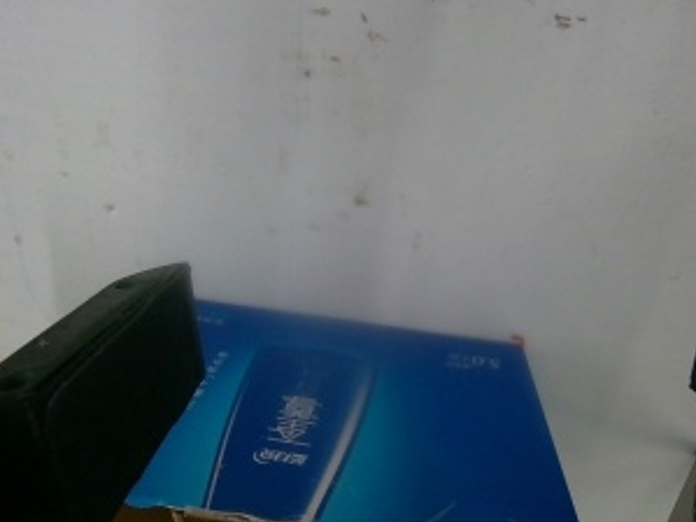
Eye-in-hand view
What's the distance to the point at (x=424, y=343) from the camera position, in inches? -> 12.1 inches
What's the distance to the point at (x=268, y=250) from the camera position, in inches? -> 12.5 inches
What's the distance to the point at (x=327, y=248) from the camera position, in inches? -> 12.2 inches
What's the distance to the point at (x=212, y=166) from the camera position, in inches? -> 11.9 inches
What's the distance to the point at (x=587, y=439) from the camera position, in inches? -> 13.3 inches
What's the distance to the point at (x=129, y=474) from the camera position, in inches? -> 3.0 inches
